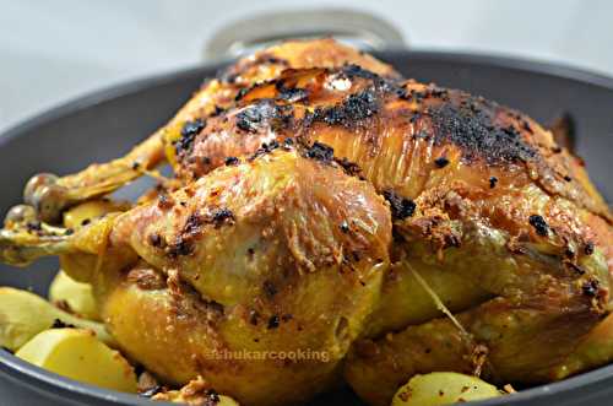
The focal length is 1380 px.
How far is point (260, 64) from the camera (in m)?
0.647
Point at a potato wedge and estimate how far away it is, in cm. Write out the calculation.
Pixel: (80, 358)
Edges: (28, 341), (135, 377)
Size in pixels = √((135 - 28)² + (377 - 341)²) = 113 px
Physical size ≈ 4.8 cm
Depth = focal length · physical size / size in pixels = 1380 · 4.8 / 113 = 58.6 cm
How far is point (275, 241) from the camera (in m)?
0.535
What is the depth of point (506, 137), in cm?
57.8
